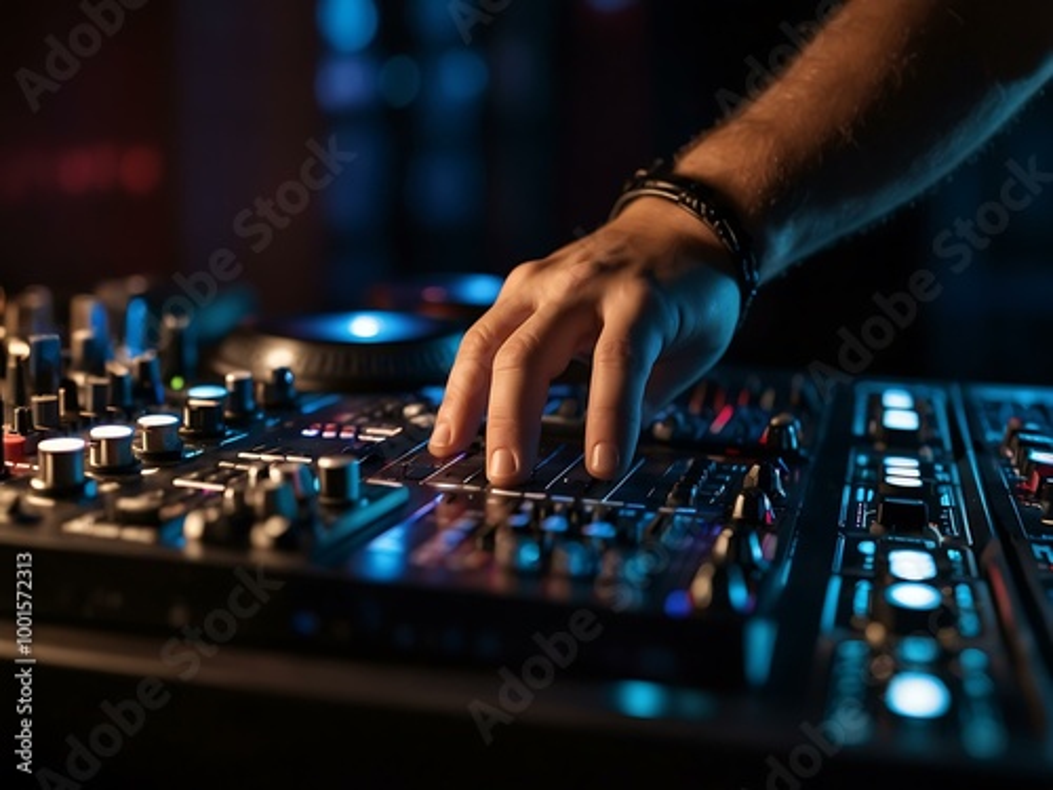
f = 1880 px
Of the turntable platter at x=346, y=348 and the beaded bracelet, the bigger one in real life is the turntable platter.
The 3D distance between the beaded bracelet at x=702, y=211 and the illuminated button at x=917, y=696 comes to 13.7 inches.
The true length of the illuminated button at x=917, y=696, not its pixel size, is 0.8 inches.
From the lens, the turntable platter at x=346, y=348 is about 38.9 inches away.
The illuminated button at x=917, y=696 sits 24.3 inches from the camera.
